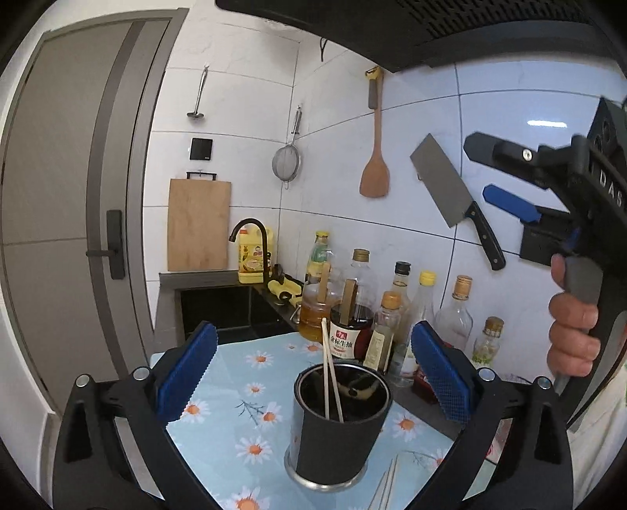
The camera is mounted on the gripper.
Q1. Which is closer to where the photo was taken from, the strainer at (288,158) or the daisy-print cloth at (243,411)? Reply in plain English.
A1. The daisy-print cloth is nearer the lens.

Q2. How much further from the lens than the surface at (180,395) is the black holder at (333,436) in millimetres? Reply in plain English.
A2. 114 mm behind.

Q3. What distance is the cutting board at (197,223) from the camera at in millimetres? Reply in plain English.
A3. I'd estimate 860 mm.

